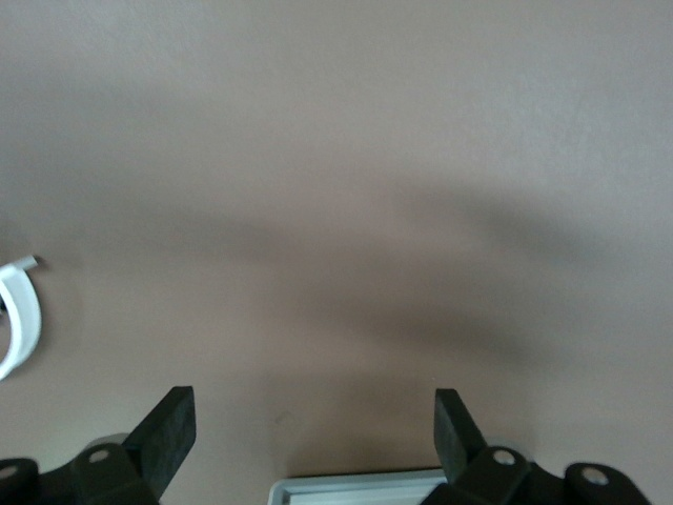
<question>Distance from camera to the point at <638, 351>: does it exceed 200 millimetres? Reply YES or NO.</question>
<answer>YES.</answer>
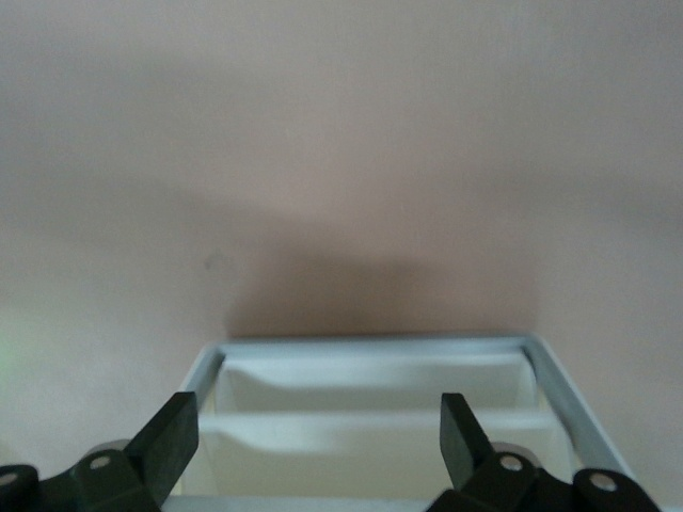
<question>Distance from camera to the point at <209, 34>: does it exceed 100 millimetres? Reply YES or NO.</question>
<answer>YES.</answer>
